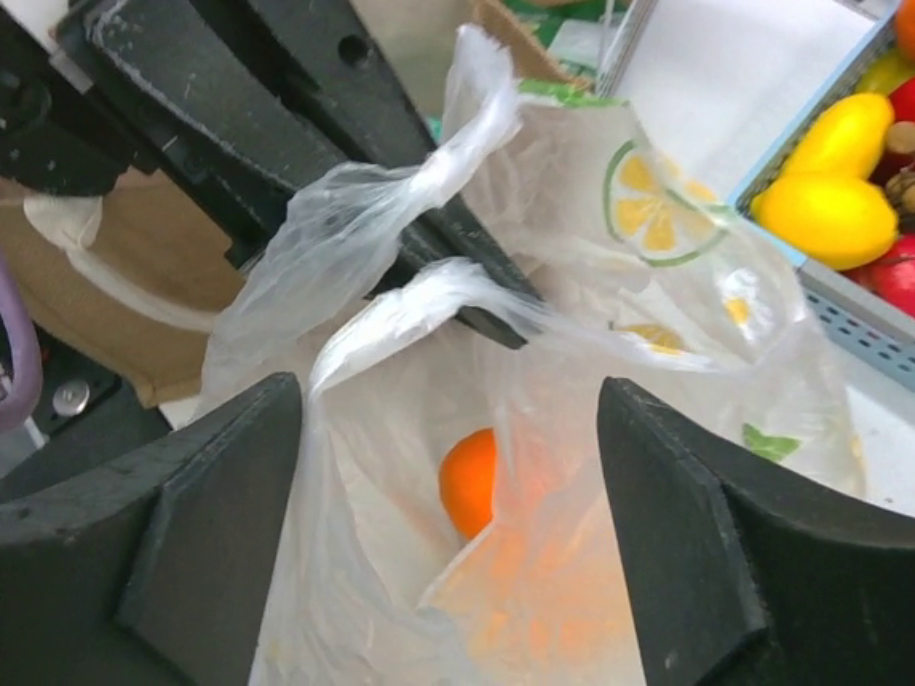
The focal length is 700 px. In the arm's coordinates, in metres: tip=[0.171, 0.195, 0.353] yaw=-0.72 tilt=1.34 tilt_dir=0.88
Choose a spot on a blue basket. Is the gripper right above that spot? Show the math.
Blue basket: at (901, 346)
Spot straight below the gripper: (522, 564)
Error right in the picture: about 0.255 m
Error up in the picture: about 0.124 m
Picture right, in the arm's axes = (cos(yaw), sin(yaw)) = (cos(-0.72), sin(-0.72)) = (0.752, -0.659)
Picture up, in the arm's axes = (-sin(yaw), cos(yaw)) = (0.659, 0.752)
Move = error right * picture right + error up * picture up = 0.255 * (0.752, -0.659) + 0.124 * (0.659, 0.752) = (0.273, -0.075) m
New position = tip + move = (0.171, 0.195) + (0.273, -0.075) = (0.444, 0.120) m
Distance to move = sqrt(0.273^2 + (-0.075)^2) = 0.283 m
Lined up (within 0.02 m)? 0.283 >= 0.02, so no
